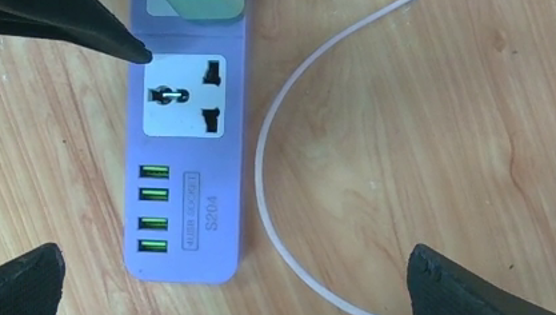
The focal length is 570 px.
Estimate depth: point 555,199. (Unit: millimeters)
262
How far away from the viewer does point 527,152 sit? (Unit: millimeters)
262
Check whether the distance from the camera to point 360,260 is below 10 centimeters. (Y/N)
N
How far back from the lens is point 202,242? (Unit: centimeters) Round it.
24
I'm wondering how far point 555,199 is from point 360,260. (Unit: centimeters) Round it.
9
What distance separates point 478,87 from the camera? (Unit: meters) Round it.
0.26
